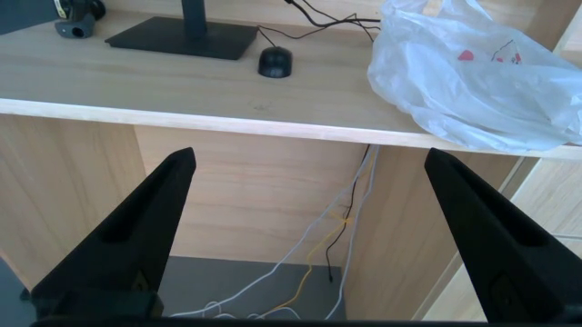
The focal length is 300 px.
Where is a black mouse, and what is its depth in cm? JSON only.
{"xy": [275, 62], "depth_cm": 44.1}
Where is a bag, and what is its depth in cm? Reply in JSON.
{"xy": [486, 89], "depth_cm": 27.4}
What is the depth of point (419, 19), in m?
0.481
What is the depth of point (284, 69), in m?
0.442
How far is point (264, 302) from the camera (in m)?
1.094
